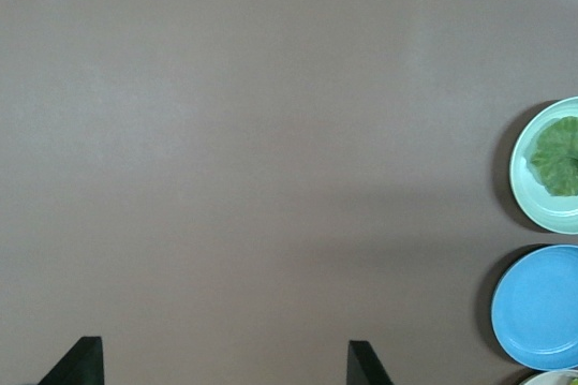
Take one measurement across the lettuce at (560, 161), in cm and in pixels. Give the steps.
Actual size ≈ 11.1 cm
Opposite edges: (560, 119), (560, 195)
Size in pixels = 195 - 119 = 76 px
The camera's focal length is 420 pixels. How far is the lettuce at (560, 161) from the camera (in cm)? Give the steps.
Distance from the camera = focal length * actual size / size in pixels = 420 * 11.1 / 76 = 61.3 cm
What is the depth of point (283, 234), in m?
0.623
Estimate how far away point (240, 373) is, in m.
0.649
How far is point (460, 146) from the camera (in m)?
0.611
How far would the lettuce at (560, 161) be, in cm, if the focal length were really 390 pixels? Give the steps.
Distance from the camera = focal length * actual size / size in pixels = 390 * 11.1 / 76 = 57.0 cm
